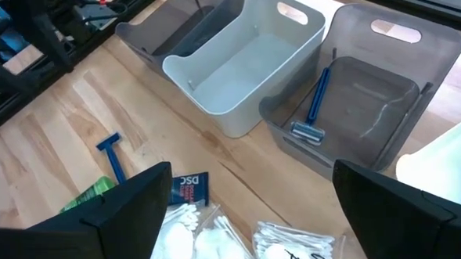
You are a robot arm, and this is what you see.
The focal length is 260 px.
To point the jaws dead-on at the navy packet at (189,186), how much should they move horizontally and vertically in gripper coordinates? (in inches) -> 2.7 in to the left and 5.0 in down.
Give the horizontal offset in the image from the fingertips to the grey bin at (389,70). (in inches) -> 8.0 in to the right.
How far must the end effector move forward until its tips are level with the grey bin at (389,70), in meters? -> 0.260 m.
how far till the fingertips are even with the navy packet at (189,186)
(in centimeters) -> 19.1 cm.
